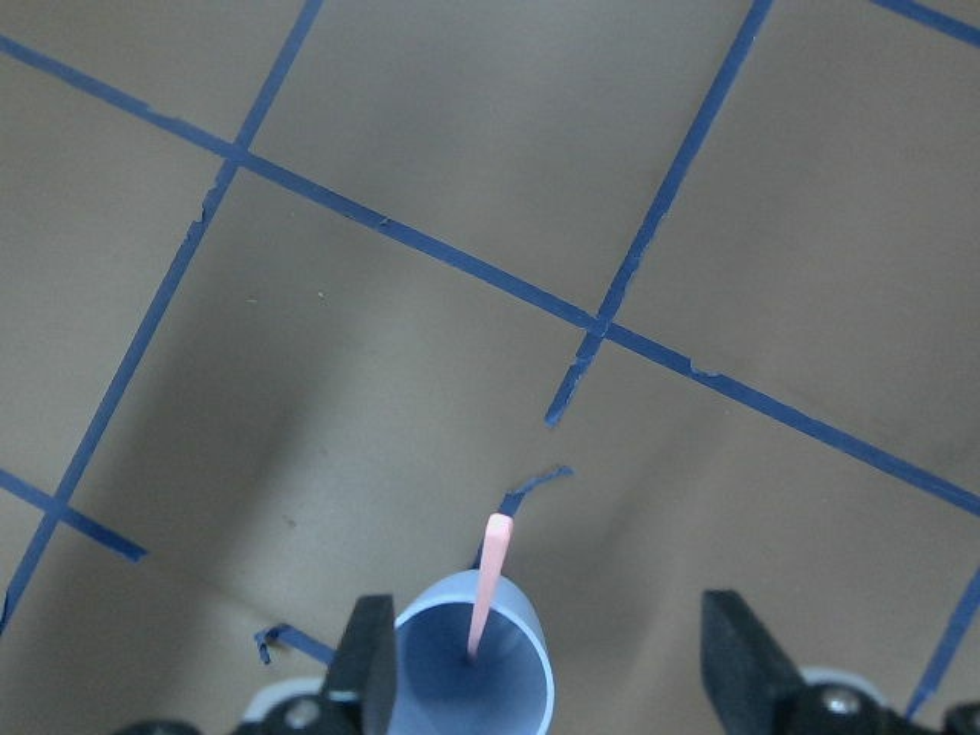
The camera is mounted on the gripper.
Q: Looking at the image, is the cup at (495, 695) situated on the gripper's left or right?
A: Going by the photo, left.
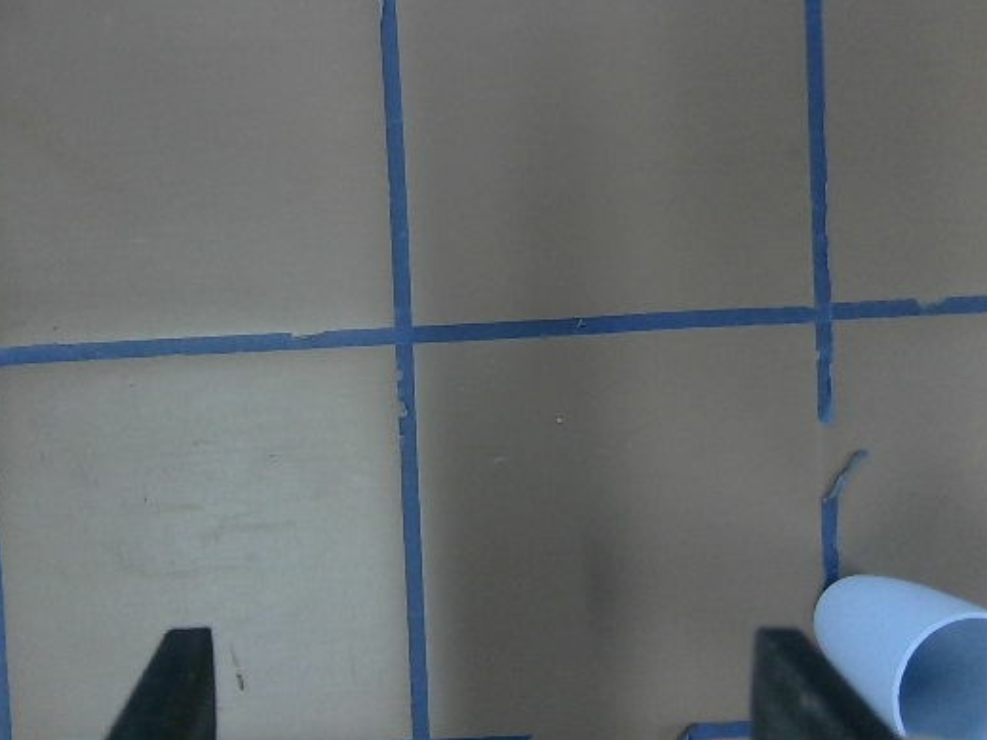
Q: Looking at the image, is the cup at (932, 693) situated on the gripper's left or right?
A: Going by the photo, right.
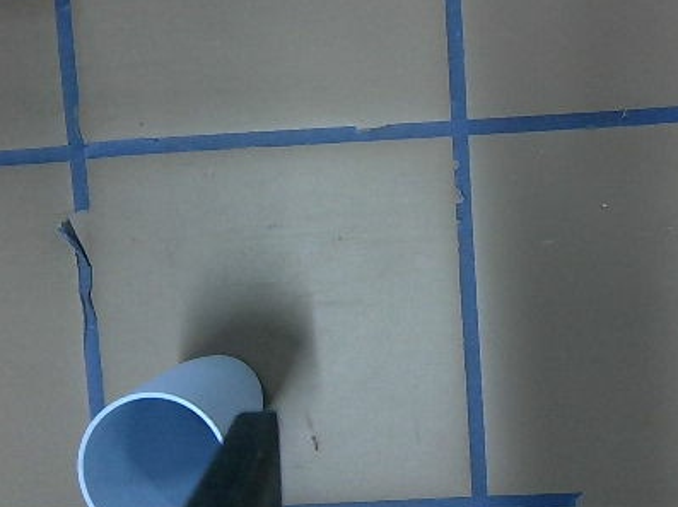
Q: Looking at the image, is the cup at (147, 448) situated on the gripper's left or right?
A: Going by the photo, left.
